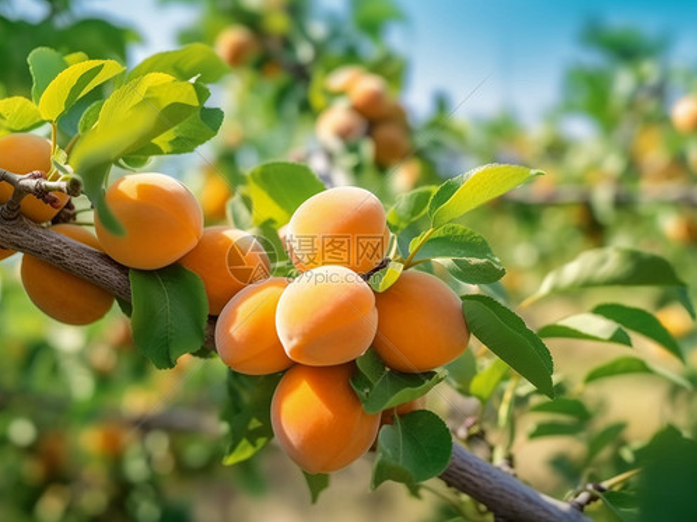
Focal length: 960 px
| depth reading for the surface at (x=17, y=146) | 42 centimeters |
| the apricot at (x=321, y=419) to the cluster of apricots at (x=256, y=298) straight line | 6 centimeters |
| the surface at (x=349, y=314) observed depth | 38 centimeters |
